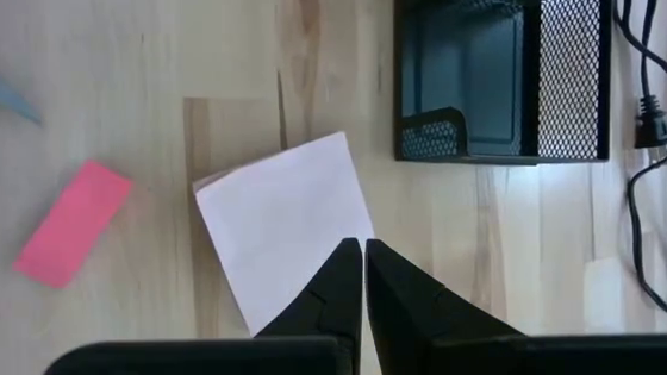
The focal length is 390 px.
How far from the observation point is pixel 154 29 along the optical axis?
0.167m

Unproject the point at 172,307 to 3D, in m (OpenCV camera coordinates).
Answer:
(-0.071, 0.053, 0.171)

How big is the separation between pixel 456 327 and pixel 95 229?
150 millimetres

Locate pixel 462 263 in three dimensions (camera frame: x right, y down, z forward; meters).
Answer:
(0.078, 0.046, 0.233)

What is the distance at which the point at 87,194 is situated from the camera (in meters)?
0.155

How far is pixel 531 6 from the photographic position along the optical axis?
24.3cm

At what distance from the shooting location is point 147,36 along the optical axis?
16.6 centimetres

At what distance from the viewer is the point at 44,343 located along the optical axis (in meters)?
0.153

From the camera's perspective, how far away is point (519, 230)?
0.821 feet

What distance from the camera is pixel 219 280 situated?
7.03 inches

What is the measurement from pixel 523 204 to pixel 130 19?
0.793 ft

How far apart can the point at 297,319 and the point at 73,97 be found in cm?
14.8

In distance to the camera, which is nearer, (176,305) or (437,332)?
(437,332)

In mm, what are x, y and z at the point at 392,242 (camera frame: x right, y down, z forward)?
(32, 30, 214)

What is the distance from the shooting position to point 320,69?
0.196m

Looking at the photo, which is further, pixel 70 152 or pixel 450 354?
pixel 70 152

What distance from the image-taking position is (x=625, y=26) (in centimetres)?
28.4

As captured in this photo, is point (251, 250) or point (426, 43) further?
point (426, 43)

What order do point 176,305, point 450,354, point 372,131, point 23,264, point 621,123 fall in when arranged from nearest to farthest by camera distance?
point 450,354
point 23,264
point 176,305
point 372,131
point 621,123

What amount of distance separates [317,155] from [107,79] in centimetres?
9.6

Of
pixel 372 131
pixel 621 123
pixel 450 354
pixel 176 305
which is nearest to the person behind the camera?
pixel 450 354

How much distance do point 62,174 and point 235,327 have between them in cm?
9.8

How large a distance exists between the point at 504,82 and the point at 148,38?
0.200 m
